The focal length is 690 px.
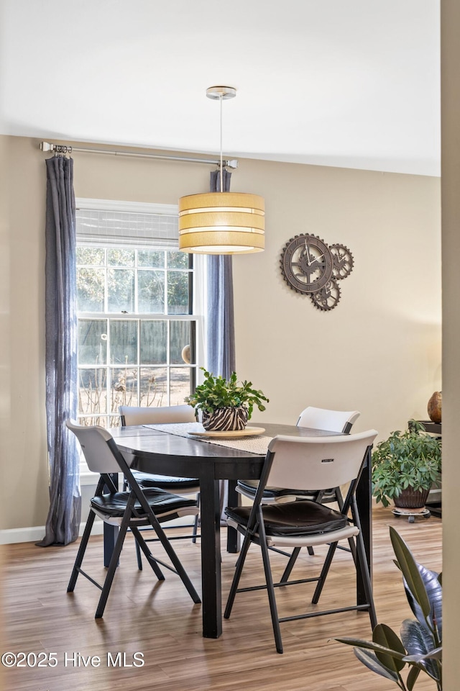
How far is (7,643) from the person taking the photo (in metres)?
3.00

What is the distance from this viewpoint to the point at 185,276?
525 centimetres

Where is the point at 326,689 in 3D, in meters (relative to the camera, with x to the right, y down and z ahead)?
(0.35, 1.26, 2.53)

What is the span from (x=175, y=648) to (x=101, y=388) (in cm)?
244

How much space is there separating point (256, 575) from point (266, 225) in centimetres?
267

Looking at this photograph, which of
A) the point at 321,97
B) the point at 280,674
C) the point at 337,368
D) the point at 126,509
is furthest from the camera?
the point at 337,368

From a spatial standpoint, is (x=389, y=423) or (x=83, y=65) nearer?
(x=83, y=65)

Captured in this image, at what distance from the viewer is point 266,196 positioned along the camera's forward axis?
5.38 metres

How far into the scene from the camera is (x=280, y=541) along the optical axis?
9.47 feet

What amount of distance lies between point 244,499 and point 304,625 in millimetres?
2282

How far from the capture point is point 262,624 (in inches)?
124

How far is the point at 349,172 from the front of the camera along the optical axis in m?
5.66

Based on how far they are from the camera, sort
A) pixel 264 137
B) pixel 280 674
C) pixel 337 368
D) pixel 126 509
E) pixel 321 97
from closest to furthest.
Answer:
pixel 280 674 → pixel 126 509 → pixel 321 97 → pixel 264 137 → pixel 337 368

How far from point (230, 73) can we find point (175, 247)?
172 centimetres

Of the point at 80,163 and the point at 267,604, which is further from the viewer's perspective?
the point at 80,163

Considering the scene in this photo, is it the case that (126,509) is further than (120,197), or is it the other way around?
(120,197)

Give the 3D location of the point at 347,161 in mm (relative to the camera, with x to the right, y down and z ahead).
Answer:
(921, -1440, 5426)

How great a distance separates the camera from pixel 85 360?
16.4ft

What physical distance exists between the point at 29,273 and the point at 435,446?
3.26m

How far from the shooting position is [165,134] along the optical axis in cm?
474

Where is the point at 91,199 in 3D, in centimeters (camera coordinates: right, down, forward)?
(-98, -103, 488)

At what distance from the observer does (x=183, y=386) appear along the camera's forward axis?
5.23 m

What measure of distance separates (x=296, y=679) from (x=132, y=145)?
370cm
